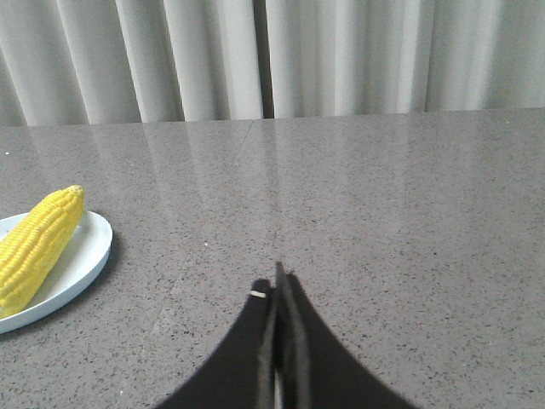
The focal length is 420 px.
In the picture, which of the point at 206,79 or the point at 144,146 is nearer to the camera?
the point at 144,146

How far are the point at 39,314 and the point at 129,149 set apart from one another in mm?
386

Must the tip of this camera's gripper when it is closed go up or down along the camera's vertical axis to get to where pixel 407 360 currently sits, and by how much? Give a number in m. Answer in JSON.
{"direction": "down", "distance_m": 0.082}

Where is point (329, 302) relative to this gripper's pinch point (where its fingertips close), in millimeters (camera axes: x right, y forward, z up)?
(46, 228, -57)

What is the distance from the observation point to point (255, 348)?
3.11 inches

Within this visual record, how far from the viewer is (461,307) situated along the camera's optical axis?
33.0 cm

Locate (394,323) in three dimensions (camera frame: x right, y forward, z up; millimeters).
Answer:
(95, 320, -98)

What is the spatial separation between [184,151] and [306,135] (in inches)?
7.84

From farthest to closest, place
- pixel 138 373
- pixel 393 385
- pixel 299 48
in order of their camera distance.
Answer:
pixel 299 48
pixel 138 373
pixel 393 385

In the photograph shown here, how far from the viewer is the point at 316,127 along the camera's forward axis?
2.357ft

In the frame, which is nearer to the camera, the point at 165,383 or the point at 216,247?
the point at 165,383

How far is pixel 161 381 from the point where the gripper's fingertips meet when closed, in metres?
0.214

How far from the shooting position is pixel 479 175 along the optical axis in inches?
20.34

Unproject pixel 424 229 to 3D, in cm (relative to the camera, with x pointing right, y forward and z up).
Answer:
(15.6, 42.5, -3.5)

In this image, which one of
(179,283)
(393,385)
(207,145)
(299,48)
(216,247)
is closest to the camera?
(393,385)

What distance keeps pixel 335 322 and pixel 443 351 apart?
7.7cm

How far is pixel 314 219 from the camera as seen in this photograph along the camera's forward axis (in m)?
0.458

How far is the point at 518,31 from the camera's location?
675 millimetres

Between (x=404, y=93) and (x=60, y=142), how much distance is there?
606 millimetres

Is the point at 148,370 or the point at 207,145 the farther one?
the point at 207,145

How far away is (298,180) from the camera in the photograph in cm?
54.4

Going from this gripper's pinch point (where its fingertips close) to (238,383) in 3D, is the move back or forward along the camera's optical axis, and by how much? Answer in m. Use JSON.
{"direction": "back", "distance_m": 0.049}

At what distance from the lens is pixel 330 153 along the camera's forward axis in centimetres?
61.4

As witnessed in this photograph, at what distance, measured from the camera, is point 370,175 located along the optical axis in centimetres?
54.3

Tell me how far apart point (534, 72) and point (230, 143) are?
20.10 inches

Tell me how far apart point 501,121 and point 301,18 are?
367 millimetres

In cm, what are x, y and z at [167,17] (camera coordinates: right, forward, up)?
(-17.6, 72.5, 30.4)
